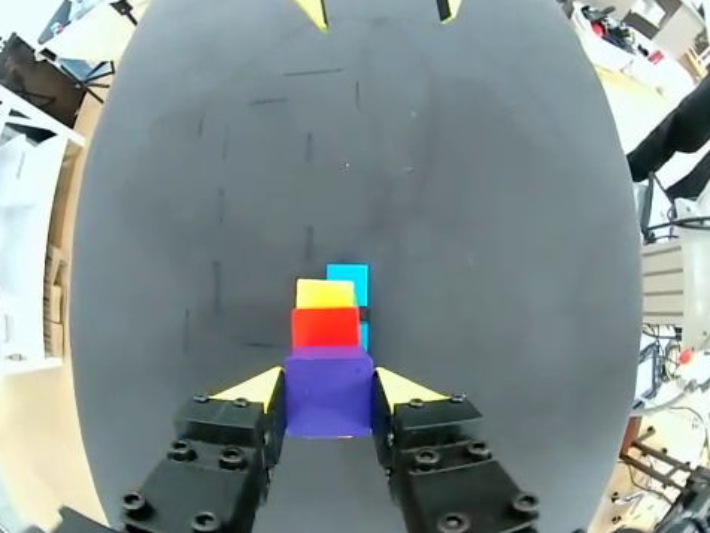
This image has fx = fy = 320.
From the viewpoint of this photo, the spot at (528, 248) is 10 inches away.
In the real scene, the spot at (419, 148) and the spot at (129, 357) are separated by 14 inches, point to point.
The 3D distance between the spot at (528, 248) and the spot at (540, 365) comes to 4 inches.
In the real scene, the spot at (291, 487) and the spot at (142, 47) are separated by 23 inches, point to point.
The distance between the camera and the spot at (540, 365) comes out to 10 inches.
